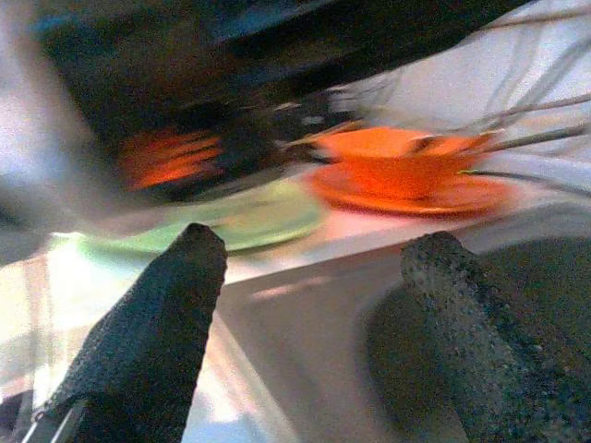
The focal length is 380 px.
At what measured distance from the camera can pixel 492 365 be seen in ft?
0.21

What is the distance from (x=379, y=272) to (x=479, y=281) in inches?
7.20

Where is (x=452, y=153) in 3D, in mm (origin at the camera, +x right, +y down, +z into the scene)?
(149, -58, 345)

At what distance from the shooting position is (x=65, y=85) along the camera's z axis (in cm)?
5.4

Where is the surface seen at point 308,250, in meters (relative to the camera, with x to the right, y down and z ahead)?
(0.011, 0.026, 0.274)

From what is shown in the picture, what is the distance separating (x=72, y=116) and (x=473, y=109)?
58.9 centimetres

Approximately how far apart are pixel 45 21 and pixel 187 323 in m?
0.05

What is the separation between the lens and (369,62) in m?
0.07

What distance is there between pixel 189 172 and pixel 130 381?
3.4cm

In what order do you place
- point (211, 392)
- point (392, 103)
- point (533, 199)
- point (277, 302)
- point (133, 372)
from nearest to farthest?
1. point (133, 372)
2. point (211, 392)
3. point (277, 302)
4. point (533, 199)
5. point (392, 103)

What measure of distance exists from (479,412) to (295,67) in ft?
0.23

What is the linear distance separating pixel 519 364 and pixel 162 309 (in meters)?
0.06

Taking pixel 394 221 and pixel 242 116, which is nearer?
pixel 242 116

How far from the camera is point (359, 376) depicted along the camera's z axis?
0.544 ft

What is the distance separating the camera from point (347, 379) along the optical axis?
0.16 meters

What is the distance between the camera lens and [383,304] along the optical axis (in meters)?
0.23

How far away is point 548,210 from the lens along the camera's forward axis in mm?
382

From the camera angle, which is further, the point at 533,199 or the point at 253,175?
the point at 533,199

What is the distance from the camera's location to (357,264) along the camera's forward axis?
0.855ft

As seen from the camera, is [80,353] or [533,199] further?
[533,199]

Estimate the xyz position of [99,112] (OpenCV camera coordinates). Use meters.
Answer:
(-0.030, -0.016, 0.057)

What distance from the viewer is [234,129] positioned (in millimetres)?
64

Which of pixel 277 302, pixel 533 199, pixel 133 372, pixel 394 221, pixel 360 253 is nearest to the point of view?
pixel 133 372
